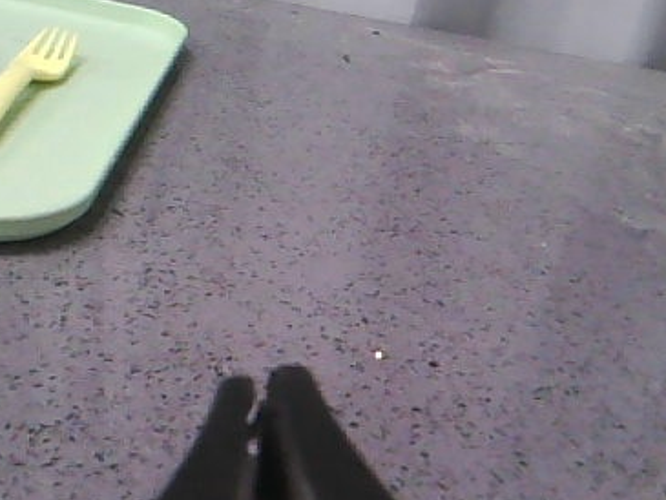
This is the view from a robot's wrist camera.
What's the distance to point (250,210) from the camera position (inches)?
13.6
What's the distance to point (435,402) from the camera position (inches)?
10.4
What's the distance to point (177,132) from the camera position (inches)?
15.6
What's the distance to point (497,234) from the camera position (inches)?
14.6
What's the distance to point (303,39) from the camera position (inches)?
22.3
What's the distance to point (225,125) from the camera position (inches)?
16.3
